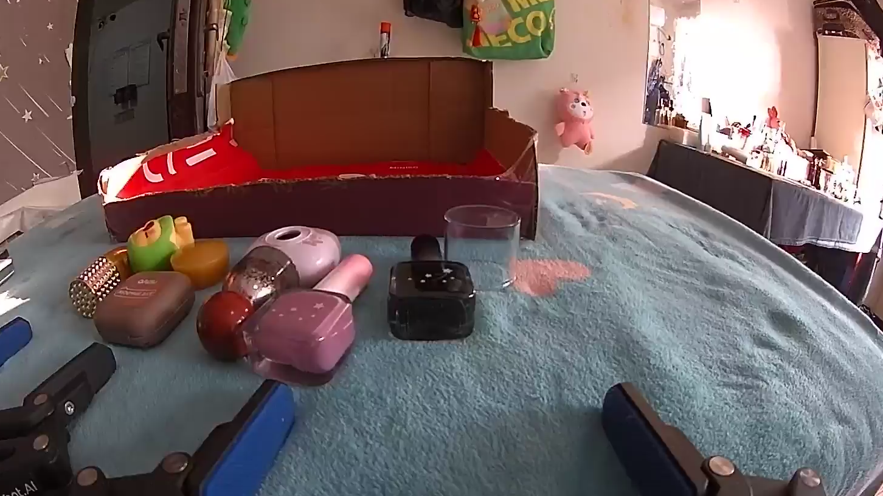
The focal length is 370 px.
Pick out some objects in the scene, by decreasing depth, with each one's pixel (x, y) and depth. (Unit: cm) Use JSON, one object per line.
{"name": "pink plush toy", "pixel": [576, 110], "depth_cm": 119.1}
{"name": "cardboard box", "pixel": [378, 147], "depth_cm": 44.9}
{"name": "clear glass cup", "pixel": [485, 239], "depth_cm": 17.3}
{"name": "orange round container", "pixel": [205, 262], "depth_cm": 16.8}
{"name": "green toy figure", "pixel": [151, 247], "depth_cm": 16.7}
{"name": "brown earbud case", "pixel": [143, 311], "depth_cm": 12.1}
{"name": "red ball", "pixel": [220, 320], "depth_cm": 11.8}
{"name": "pink nail polish bottle", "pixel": [301, 337], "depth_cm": 11.5}

